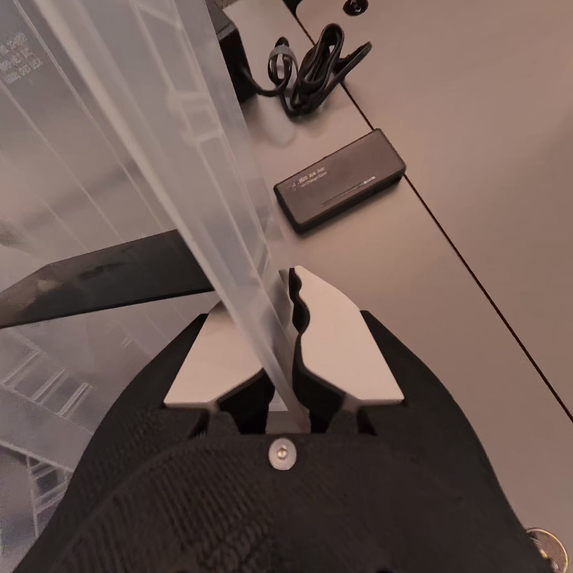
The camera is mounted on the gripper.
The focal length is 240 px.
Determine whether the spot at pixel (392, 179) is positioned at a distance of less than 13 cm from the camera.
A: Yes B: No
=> B
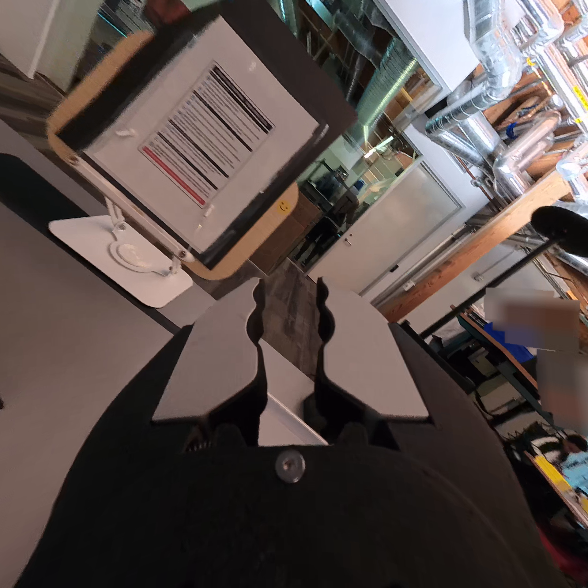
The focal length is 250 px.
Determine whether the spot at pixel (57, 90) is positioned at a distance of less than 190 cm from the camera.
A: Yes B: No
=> B
